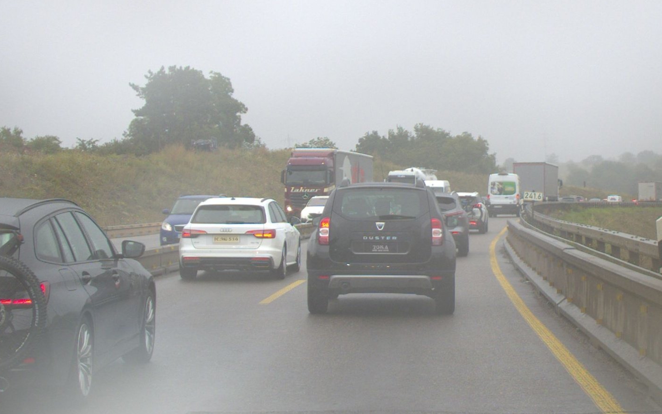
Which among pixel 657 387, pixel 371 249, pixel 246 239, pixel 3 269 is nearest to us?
pixel 3 269

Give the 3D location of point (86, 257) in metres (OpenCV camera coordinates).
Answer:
(-1.45, 0.30, 9.59)

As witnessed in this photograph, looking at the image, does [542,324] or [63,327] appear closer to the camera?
[63,327]

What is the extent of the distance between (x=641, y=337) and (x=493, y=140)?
2063 millimetres

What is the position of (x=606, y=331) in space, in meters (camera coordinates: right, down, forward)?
(2.33, 1.04, 13.53)

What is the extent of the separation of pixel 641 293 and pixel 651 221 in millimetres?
606

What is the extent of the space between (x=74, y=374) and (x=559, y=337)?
5.38m

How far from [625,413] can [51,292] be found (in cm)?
583

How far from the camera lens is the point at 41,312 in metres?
9.34

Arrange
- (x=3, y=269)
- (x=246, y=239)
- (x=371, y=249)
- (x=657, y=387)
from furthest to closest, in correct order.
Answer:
(x=246, y=239)
(x=371, y=249)
(x=657, y=387)
(x=3, y=269)

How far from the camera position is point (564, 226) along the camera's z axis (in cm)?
1365

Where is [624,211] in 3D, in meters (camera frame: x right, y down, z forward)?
(2.48, 0.04, 13.53)

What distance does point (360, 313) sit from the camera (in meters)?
18.7

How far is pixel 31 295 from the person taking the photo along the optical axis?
9.34 metres

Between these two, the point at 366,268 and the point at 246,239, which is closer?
the point at 366,268

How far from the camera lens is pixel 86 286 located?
960 cm

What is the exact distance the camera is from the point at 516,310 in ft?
44.5

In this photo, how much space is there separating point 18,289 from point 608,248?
596 centimetres

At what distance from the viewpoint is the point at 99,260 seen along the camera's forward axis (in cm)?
935

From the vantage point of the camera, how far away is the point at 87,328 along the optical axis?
936cm

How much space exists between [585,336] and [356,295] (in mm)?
5800

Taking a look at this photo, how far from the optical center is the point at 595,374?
13.5m
